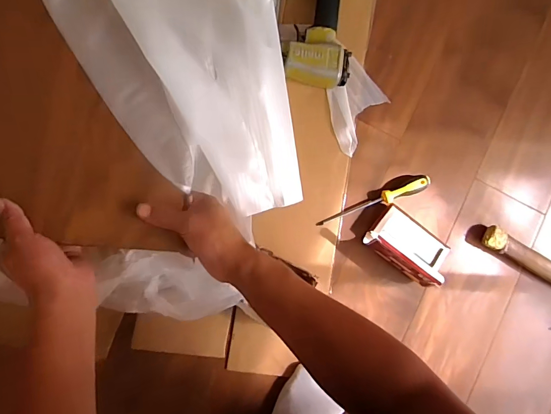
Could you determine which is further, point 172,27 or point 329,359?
point 172,27

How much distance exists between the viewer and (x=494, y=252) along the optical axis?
25.64 inches

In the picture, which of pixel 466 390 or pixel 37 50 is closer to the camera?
pixel 37 50

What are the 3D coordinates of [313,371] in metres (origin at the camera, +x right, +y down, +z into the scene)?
(0.042, 0.179, 0.425)

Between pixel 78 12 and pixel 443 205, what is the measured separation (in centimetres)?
61.1

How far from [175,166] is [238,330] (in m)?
0.306

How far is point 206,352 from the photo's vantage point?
62.3 cm

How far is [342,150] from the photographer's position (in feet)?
2.183

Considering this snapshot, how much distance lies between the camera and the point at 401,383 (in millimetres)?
384

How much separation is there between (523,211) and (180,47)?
62.0cm

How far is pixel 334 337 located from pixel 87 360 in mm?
262

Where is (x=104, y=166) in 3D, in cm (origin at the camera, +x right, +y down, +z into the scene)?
(-20.2, -4.7, 47.8)

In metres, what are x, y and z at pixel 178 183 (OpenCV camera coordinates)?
(-0.117, -0.029, 0.488)

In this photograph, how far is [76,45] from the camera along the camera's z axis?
51.7 centimetres

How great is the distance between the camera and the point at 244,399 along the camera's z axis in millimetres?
644

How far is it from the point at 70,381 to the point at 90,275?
109 millimetres

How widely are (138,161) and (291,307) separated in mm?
251

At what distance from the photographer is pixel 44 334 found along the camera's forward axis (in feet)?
1.324

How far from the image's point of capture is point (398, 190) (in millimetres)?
645

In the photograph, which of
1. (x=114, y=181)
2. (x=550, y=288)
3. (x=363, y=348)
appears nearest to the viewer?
(x=363, y=348)

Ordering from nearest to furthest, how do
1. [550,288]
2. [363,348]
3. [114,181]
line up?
[363,348]
[114,181]
[550,288]

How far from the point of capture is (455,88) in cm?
67.8

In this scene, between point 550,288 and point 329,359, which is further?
point 550,288
